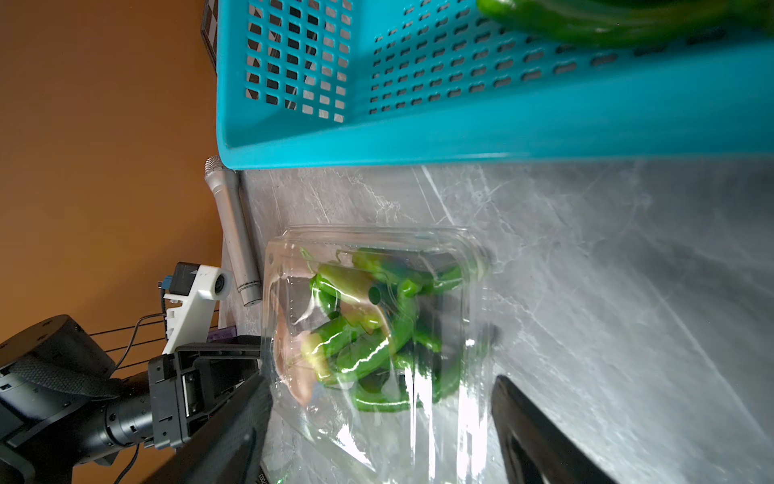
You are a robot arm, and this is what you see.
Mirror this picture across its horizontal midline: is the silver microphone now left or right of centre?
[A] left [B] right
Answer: [A] left
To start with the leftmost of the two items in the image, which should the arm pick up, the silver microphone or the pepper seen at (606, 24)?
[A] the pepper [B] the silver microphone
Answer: [B] the silver microphone
